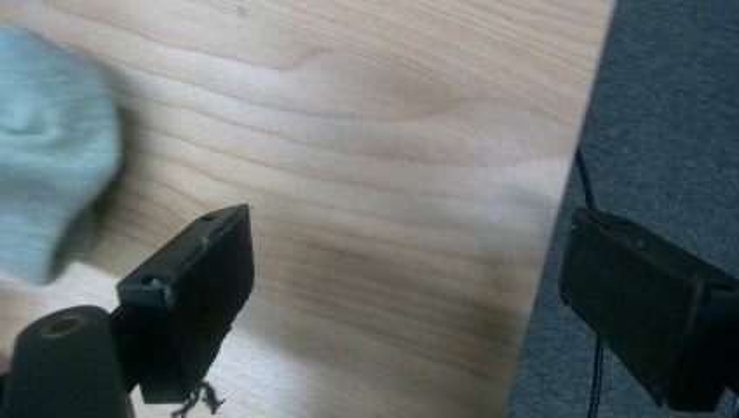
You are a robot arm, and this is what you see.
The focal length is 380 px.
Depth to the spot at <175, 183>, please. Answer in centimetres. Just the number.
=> 12.3
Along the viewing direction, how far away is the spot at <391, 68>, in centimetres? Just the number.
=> 13.3
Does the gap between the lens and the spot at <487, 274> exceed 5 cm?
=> Yes.
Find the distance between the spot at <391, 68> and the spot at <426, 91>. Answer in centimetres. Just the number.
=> 1.5
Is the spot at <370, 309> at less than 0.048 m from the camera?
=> No.
